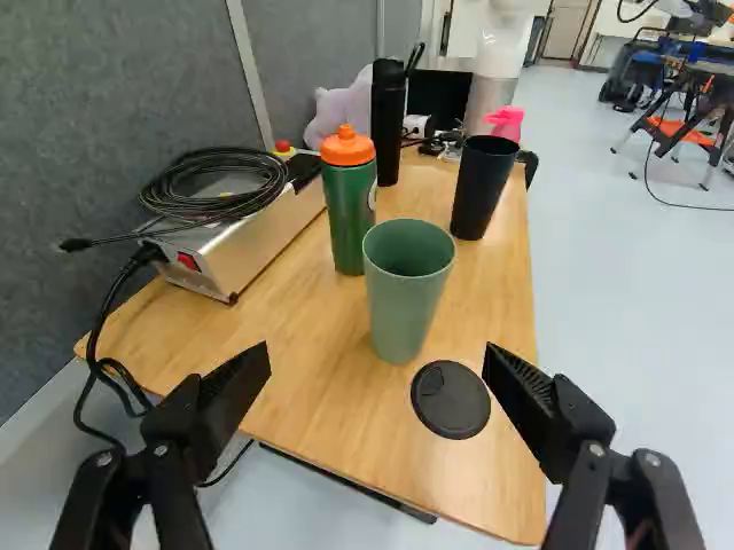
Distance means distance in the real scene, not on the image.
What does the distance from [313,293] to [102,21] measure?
1.450 feet

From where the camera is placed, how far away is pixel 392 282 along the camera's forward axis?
0.759 ft

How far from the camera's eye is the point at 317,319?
39.8 centimetres

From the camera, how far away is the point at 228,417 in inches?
5.25

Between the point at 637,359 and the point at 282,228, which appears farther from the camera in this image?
the point at 637,359

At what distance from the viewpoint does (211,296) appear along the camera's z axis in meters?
0.413

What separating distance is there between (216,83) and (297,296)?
436 millimetres

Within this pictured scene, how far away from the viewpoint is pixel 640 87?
148.90 inches

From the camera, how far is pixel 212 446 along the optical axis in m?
0.121

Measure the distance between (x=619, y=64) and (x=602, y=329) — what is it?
4906mm

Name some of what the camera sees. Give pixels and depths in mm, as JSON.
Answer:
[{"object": "dark green bottle", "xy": [351, 220], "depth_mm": 379}, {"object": "black lid", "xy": [449, 400], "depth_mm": 317}, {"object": "orange cap", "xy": [346, 148], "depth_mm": 322}, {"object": "pale green cup", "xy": [404, 300], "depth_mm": 248}, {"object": "light-brown table", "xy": [327, 395], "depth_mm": 322}, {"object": "speckled grey partition", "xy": [114, 125], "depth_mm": 373}]

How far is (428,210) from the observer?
2.007 ft

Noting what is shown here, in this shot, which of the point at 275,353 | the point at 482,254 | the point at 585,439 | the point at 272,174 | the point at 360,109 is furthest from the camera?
the point at 360,109

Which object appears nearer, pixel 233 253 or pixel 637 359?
pixel 233 253

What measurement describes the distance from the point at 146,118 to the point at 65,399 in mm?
445

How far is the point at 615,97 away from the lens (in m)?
4.072

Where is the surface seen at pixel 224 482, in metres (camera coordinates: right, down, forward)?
(-0.447, 0.577, 0.793)

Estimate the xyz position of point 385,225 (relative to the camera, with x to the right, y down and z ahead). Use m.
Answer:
(0.009, -0.063, 0.281)
